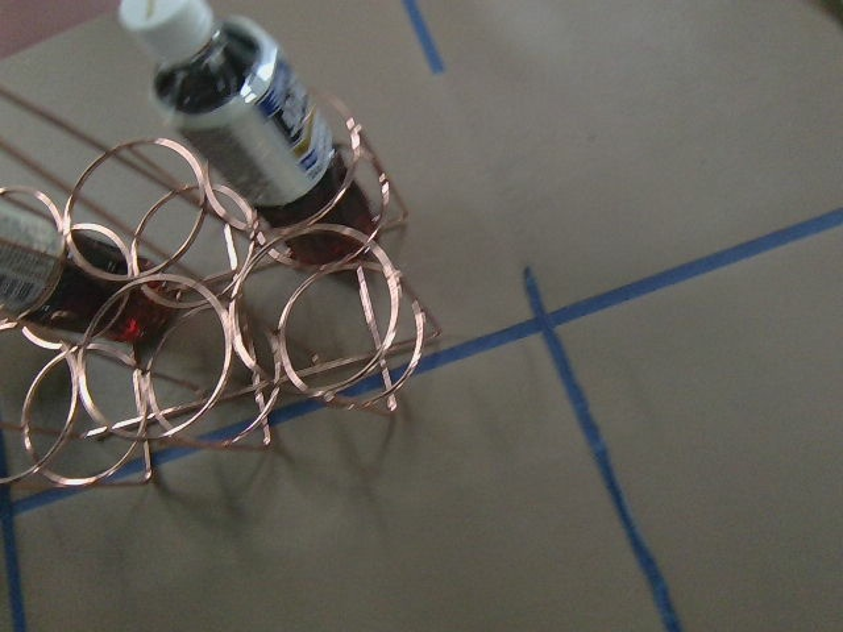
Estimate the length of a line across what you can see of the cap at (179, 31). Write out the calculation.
Physical size ≈ 3.0 cm
Edges: (129, 31), (212, 31)
Apparent size = 212 - 129 = 83 px
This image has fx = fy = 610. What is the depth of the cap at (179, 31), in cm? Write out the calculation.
Depth = focal length * physical size / apparent size = 610 * 3.0 / 83 = 22.0 cm
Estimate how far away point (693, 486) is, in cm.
34.5
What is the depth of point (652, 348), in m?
0.37
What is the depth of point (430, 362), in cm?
39.6
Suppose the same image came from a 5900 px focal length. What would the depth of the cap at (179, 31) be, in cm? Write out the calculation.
Depth = focal length * physical size / apparent size = 5900 * 3.0 / 83 = 213.3 cm
